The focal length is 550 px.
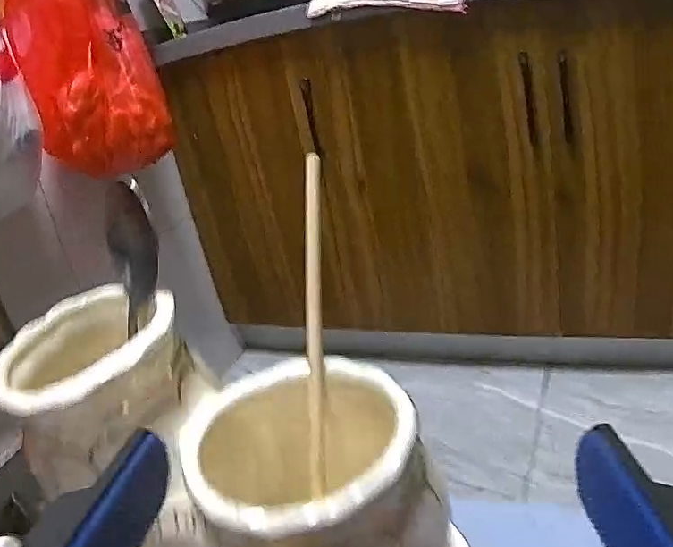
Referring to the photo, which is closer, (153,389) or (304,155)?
(153,389)

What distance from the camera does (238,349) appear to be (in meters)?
1.419

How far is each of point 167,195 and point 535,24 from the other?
2.742 feet

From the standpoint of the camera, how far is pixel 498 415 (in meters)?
1.022

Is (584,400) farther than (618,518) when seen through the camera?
Yes

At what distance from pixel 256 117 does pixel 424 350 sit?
610mm

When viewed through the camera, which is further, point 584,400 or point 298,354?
point 298,354

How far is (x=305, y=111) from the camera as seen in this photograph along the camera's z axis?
1020mm

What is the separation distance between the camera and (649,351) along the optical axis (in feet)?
3.194

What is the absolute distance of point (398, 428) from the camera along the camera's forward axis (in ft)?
0.555

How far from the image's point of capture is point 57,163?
90.8cm

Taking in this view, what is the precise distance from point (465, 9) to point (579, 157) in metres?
0.314

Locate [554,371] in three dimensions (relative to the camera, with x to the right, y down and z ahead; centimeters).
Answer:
(46.0, 20.6, 108.8)

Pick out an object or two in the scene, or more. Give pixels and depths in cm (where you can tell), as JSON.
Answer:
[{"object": "wooden chopstick", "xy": [314, 320]}, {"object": "metal spoon", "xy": [130, 257], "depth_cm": 20.2}]

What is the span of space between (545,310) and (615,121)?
39.9cm

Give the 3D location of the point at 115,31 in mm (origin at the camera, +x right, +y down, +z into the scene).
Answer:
(-391, -424, 847)

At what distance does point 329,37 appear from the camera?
926mm

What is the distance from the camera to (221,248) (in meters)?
1.275
